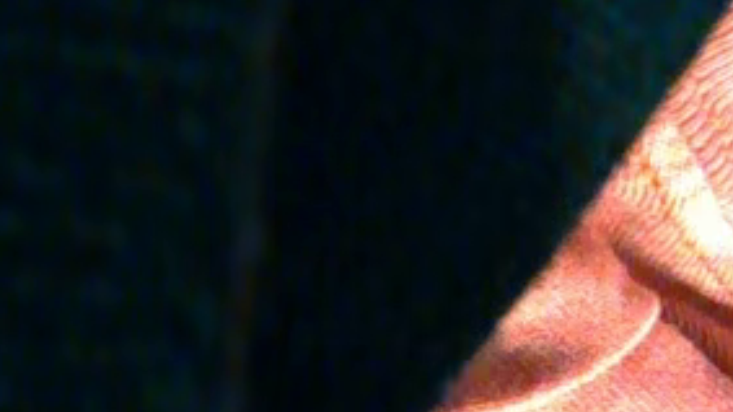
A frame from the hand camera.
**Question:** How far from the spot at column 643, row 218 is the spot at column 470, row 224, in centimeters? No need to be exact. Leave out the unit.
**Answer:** 7

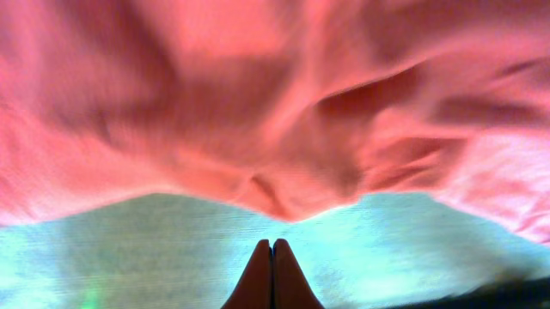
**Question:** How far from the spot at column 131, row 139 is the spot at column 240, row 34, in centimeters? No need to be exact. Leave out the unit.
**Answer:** 6

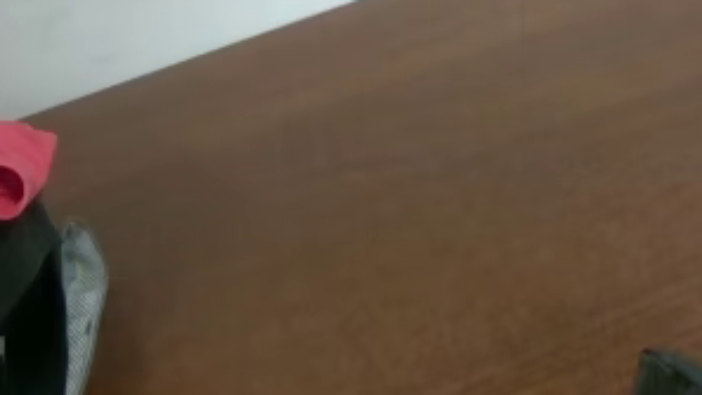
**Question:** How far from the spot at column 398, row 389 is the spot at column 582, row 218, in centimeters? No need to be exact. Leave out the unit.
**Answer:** 12

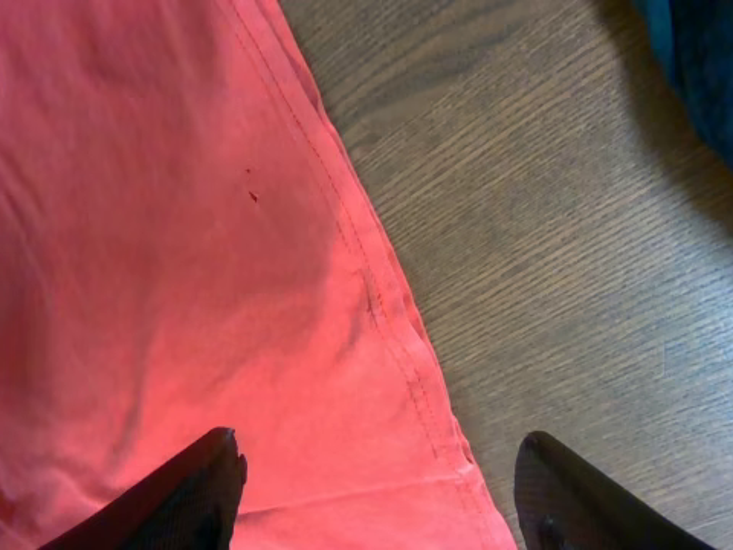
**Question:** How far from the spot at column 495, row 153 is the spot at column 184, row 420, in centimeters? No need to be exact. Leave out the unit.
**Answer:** 20

